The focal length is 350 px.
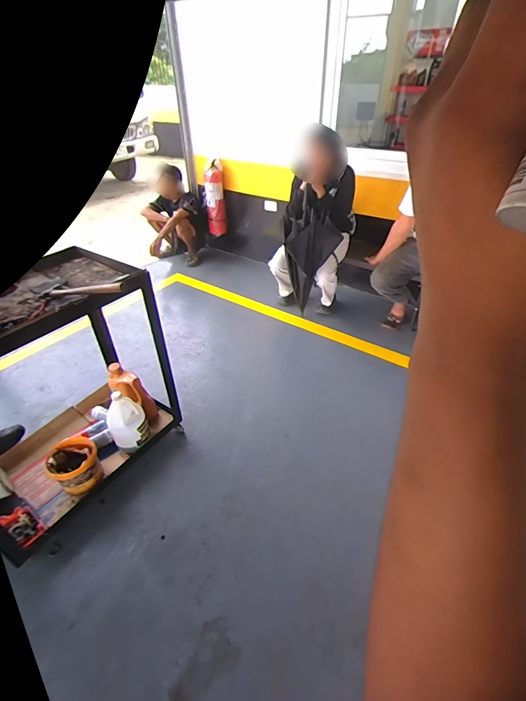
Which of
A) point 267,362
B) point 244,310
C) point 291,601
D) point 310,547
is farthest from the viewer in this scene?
point 244,310

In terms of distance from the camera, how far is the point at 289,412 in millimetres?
1749

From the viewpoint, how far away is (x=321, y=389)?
186.7 centimetres

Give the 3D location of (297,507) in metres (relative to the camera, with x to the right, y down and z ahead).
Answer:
(0.136, 0.616, 1.383)

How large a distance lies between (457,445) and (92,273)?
1.375 meters

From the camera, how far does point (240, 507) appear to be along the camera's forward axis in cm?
130.6

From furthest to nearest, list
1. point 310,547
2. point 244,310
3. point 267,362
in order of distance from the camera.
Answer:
point 244,310, point 267,362, point 310,547

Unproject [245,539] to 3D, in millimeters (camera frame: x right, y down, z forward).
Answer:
(-59, 642, 1200)

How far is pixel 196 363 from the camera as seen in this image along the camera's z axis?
198.3 centimetres

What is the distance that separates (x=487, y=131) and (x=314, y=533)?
1.448 m

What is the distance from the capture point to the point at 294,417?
1.724m

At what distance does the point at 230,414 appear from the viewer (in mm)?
1725

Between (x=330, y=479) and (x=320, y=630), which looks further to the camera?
(x=330, y=479)

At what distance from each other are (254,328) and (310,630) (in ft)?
5.105

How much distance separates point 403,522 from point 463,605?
0.041m

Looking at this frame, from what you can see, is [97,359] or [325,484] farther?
[97,359]

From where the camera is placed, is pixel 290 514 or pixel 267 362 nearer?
pixel 290 514

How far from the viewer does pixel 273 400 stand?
1817 mm

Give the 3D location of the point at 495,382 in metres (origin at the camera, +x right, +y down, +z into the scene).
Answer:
(0.093, 0.013, 0.142)

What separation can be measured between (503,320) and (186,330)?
7.257 ft

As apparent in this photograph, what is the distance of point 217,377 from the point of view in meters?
1.930

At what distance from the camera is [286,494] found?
140.5 centimetres

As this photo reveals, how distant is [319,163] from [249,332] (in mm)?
1038
